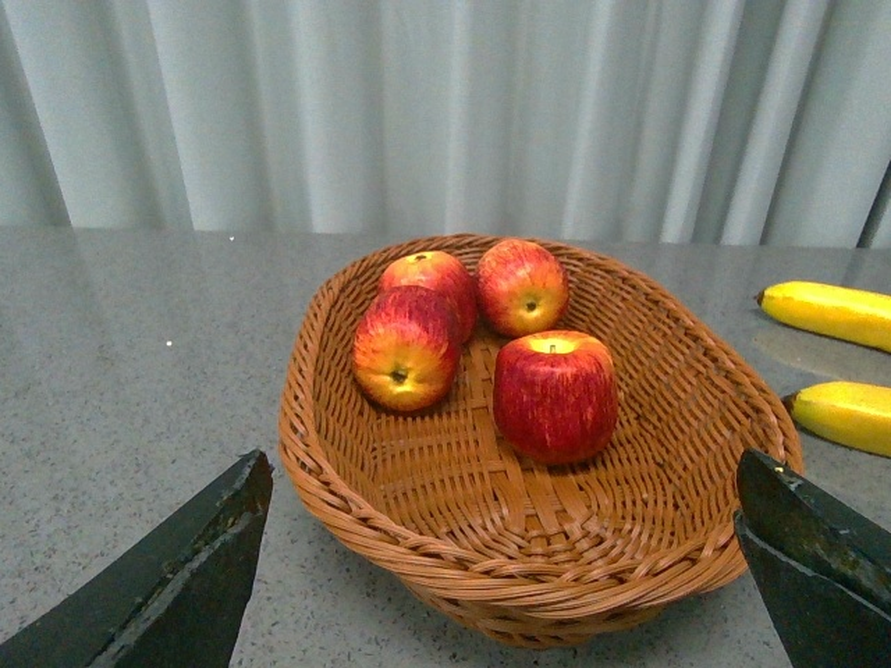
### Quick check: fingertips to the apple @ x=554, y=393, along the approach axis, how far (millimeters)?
roughly 142 mm

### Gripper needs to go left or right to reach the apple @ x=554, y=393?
right

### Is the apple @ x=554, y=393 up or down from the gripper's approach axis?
down

